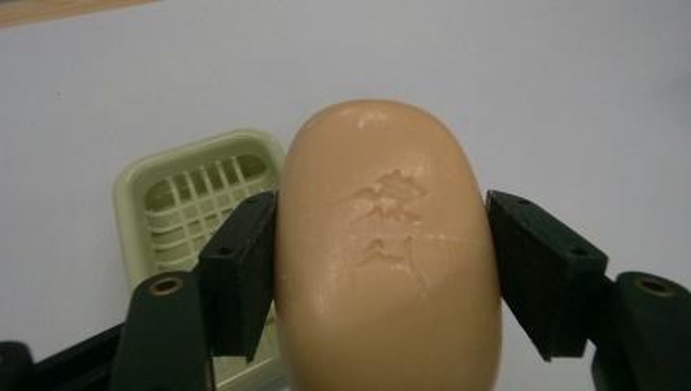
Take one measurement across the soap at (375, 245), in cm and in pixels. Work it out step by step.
Actual span ≈ 5.2 cm
Edge pixels: (276, 245), (491, 245)
Span in pixels = 491 − 276 = 215 px
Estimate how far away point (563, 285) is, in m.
0.067
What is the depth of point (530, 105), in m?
0.274
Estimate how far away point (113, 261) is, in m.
0.185
